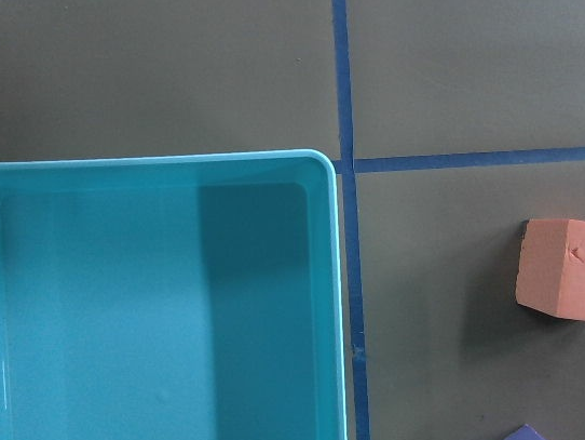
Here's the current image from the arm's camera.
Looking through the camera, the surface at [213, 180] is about 0.343 m away.
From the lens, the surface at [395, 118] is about 0.363 m away.
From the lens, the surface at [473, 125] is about 0.364 m away.
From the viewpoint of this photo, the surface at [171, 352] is 0.363 m away.
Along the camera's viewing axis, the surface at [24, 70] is 0.358 m out.
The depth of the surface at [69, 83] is 0.359 m.
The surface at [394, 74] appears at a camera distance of 0.362 m.
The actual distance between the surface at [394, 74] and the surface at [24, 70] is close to 0.265 m.
